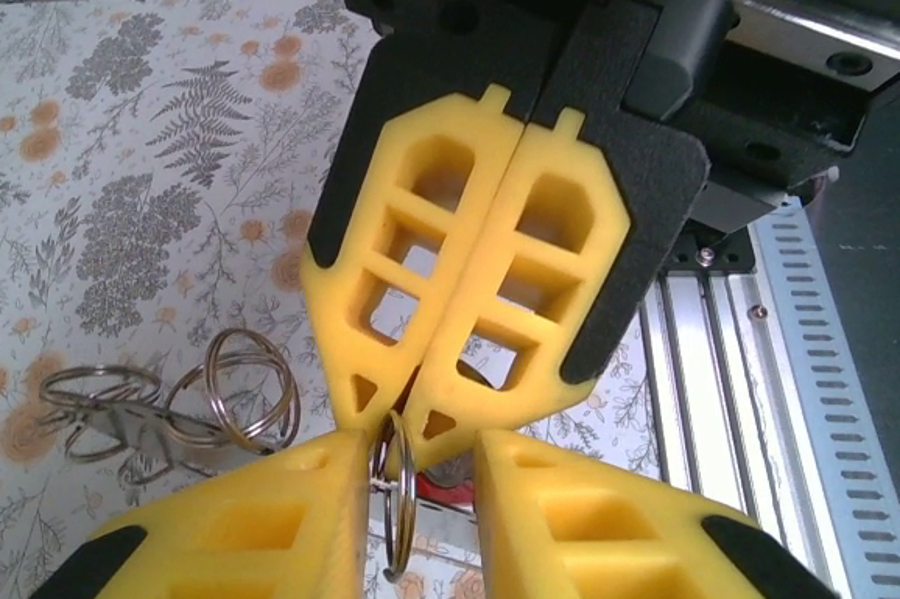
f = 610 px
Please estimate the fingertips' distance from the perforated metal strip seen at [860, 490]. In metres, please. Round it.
about 0.39 m
